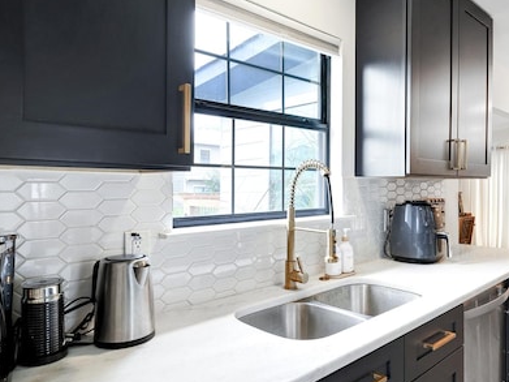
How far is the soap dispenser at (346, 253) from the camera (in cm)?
183.6
